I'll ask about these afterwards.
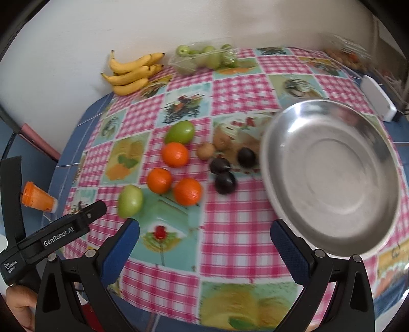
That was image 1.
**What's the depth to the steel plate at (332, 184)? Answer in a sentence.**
The camera is separated from the steel plate at (332, 184) by 15.6 centimetres.

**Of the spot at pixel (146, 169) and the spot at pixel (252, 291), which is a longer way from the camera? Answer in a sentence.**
Given the spot at pixel (146, 169) and the spot at pixel (252, 291), the farther one from the lens is the spot at pixel (146, 169).

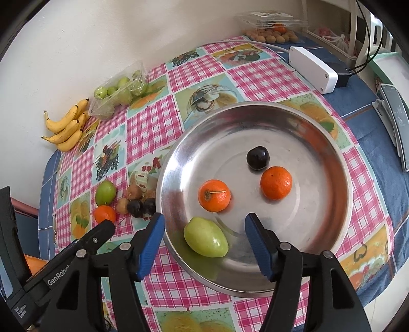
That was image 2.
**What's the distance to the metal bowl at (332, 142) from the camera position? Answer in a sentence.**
In this image, the depth of the metal bowl at (332, 142) is roughly 13.7 centimetres.

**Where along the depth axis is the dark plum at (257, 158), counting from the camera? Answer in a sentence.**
The depth of the dark plum at (257, 158) is 17.4 centimetres.

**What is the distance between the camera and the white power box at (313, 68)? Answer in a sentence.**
The distance between the lens and the white power box at (313, 68) is 17.9 centimetres.

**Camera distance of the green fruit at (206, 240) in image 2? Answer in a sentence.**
The green fruit at (206, 240) in image 2 has a depth from the camera of 15.3 centimetres.

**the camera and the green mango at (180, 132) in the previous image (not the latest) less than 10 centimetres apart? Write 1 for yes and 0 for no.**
0

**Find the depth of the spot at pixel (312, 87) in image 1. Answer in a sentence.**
The distance from the camera to the spot at pixel (312, 87) in image 1 is 22.9 centimetres.

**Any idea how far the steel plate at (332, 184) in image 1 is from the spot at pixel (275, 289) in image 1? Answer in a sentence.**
From the steel plate at (332, 184) in image 1 to the spot at pixel (275, 289) in image 1 it is 15.0 centimetres.

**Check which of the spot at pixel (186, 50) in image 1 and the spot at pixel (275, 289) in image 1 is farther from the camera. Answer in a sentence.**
Seen from the camera, of the spot at pixel (186, 50) in image 1 and the spot at pixel (275, 289) in image 1 the further one is the spot at pixel (186, 50) in image 1.

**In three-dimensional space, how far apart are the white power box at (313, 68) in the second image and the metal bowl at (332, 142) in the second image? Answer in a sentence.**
The segment joining the white power box at (313, 68) in the second image and the metal bowl at (332, 142) in the second image has a length of 16.4 centimetres.

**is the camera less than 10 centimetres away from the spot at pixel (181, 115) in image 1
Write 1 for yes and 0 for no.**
0

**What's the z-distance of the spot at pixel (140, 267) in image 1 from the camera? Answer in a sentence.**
Looking through the camera, the spot at pixel (140, 267) in image 1 is about 18.4 centimetres away.

